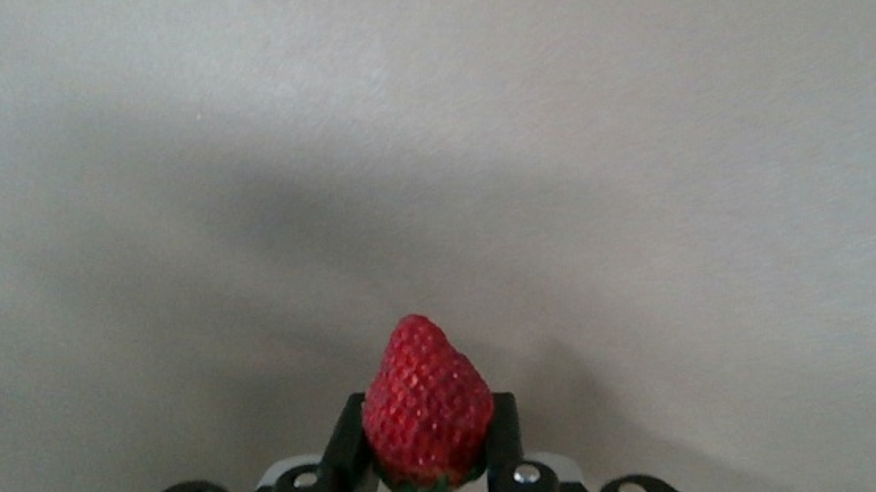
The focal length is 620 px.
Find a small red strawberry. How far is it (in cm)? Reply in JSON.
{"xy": [427, 410], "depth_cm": 13.6}
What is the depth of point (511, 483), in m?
0.114
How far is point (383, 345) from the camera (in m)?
0.208
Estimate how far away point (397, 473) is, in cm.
13.2
